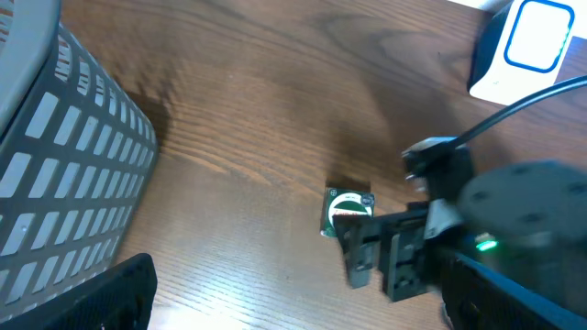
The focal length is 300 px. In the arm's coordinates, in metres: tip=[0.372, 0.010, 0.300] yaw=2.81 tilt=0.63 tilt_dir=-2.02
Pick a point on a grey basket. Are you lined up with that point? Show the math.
Grey basket: pixel (78, 147)
Where the gripper would land, going straight down: (274, 229)
Gap right in the picture ≈ -0.143 m
Gap up in the picture ≈ 0.064 m
Picture right, in the arm's axes = (cos(yaw), sin(yaw)) = (cos(2.81), sin(2.81)) = (-0.946, 0.326)
Picture up, in the arm's axes = (-sin(yaw), cos(yaw)) = (-0.326, -0.946)
Move = gap right * picture right + gap up * picture up = -0.143 * (-0.946, 0.326) + 0.064 * (-0.326, -0.946) = (0.114, -0.107) m
Goal = tip + move = (0.372, 0.010) + (0.114, -0.107) = (0.486, -0.097) m
Distance to move = sqrt(0.114^2 + (-0.107)^2) = 0.156 m
Lined up (within 0.02 m)? 0.156 >= 0.02, so no
